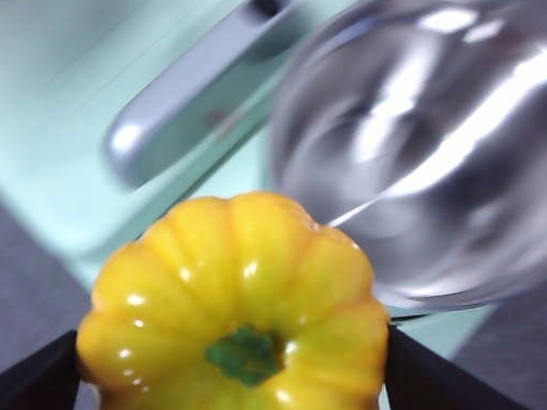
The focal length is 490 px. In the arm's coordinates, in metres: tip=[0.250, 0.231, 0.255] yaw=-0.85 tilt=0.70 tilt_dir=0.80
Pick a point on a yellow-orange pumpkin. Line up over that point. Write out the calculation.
Yellow-orange pumpkin: pixel (237, 338)
Where the gripper would land: (234, 345)
Offset right in the image: about 0.003 m
Offset up in the image: about -0.001 m
Image right, in the arm's axes = (cos(yaw), sin(yaw)) = (cos(-0.85), sin(-0.85)) = (0.660, -0.751)
Image up, in the arm's axes = (-sin(yaw), cos(yaw)) = (0.751, 0.660)
Move = offset right * image right + offset up * image up = 0.003 * (0.660, -0.751) + (-0.001) * (0.751, 0.660) = (0.001, -0.003) m
Target = tip + move = (0.250, 0.231) + (0.001, -0.003) = (0.251, 0.228) m
Distance to move = sqrt(0.001^2 + (-0.003)^2) = 0.003 m
Lined up to begin with (within 0.02 m)? 0.003 < 0.02, so yes
